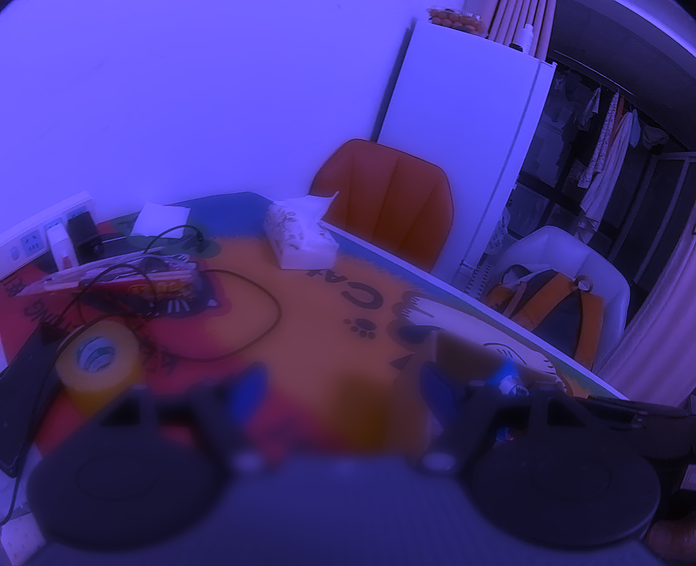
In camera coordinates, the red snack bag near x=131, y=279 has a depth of 302 mm.
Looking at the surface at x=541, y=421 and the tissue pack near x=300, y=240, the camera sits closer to the surface at x=541, y=421.
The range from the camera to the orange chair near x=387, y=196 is 1068 mm.
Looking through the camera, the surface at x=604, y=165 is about 1717 mm away.
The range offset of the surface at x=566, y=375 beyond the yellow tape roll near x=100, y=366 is 263 mm.
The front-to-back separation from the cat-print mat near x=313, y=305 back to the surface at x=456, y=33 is 393 mm.
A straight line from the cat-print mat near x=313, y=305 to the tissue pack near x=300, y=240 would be 101 mm long.
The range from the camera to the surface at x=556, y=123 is 2491 mm.
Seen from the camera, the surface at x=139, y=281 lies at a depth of 311 mm.
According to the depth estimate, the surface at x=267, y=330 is 365 mm from the camera.
